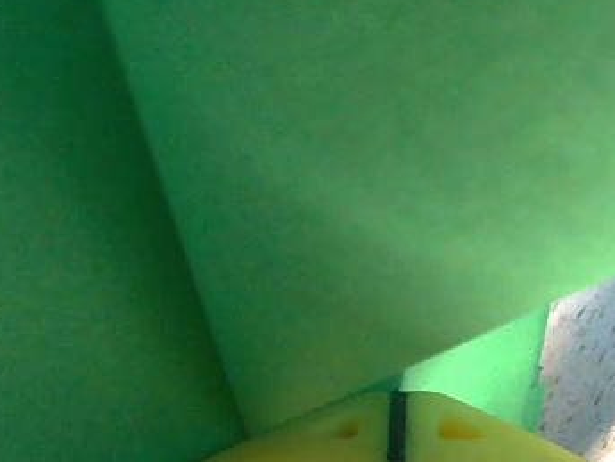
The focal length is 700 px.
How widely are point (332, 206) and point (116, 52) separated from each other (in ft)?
0.089

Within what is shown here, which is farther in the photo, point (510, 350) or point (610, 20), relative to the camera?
point (510, 350)

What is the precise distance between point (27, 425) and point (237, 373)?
22mm

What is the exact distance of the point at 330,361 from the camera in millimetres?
81

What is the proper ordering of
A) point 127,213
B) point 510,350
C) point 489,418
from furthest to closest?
point 510,350, point 489,418, point 127,213

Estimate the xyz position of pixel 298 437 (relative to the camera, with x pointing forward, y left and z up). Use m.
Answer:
(0.079, 0.001, -0.023)

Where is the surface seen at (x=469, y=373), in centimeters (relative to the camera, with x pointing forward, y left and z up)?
(10.4, -2.4, -2.1)

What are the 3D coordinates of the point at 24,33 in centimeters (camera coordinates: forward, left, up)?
(4.8, 1.9, 1.3)

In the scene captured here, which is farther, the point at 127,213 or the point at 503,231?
the point at 503,231

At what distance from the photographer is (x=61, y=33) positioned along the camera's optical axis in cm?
4.9

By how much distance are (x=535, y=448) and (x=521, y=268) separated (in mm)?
31

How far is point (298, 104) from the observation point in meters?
0.064

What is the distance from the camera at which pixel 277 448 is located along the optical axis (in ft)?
0.252

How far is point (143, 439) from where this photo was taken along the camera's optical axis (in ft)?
0.234

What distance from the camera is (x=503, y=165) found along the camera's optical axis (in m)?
0.084

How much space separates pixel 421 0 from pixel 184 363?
42 mm

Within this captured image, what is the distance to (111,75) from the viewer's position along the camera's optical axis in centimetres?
5.3

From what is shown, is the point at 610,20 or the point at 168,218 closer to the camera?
the point at 168,218

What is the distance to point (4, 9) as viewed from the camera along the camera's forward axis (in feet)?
0.151

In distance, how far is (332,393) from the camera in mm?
85

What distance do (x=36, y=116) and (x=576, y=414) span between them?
0.437 ft

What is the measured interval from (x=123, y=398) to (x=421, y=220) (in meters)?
0.036

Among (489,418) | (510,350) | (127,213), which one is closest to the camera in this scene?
(127,213)
